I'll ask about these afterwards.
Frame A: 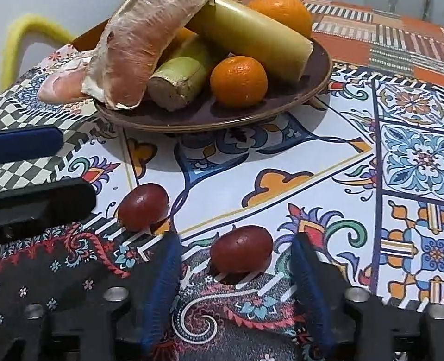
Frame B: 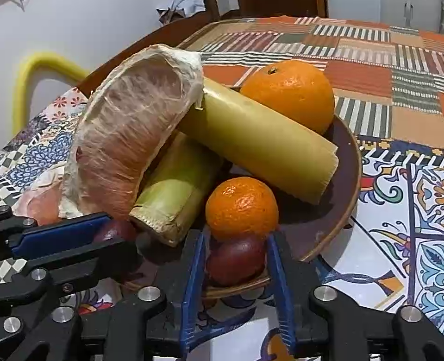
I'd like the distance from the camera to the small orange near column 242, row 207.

13.3cm or so.

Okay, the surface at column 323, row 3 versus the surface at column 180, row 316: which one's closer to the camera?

The surface at column 180, row 316 is the nearer one.

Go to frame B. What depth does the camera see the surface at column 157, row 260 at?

Approximately 14.9cm.

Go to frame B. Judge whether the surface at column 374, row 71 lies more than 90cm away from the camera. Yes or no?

no

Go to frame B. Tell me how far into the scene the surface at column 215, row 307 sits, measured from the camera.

The camera is 13.8cm from the surface at column 215, row 307.

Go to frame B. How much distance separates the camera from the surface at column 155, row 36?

Approximately 91.4cm.

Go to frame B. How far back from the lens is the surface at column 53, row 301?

Estimated at 8.9cm.

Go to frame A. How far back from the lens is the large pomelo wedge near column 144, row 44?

Depth: 17.1cm.

